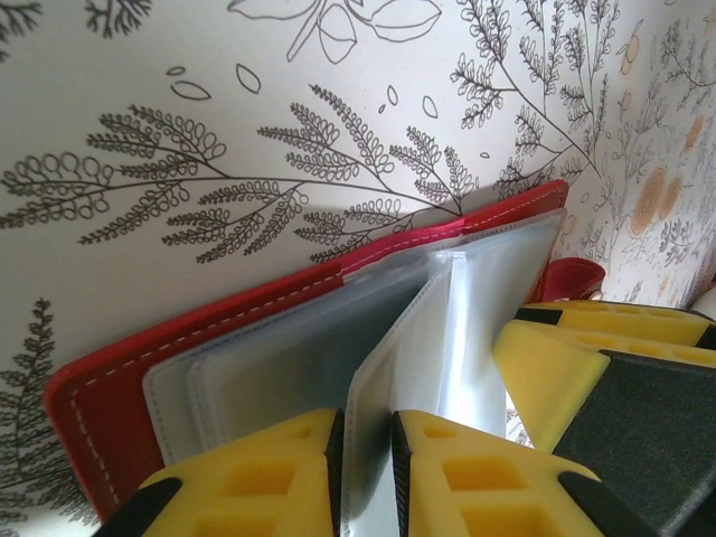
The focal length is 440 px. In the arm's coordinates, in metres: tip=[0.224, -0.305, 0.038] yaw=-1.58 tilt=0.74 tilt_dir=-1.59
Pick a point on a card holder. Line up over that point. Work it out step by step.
Card holder: pixel (106, 385)
Going straight down, the gripper lands at: (370, 428)
Error right in the picture ~ -0.041 m
Error up in the picture ~ 0.023 m
Picture right, in the arm's axes = (cos(yaw), sin(yaw)) = (cos(-1.58), sin(-1.58)) = (-0.009, -1.000)
Picture up, in the arm's axes = (-sin(yaw), cos(yaw)) = (1.000, -0.009)
Move = error right * picture right + error up * picture up = -0.041 * (-0.009, -1.000) + 0.023 * (1.000, -0.009) = (0.023, 0.041) m
Target = tip + move = (0.224, -0.305) + (0.023, 0.041) = (0.247, -0.264) m
Distance to move = sqrt(0.023**2 + 0.041**2) = 0.047 m
Lined up before moving (within 0.02 m)? 0.047 >= 0.02, so no
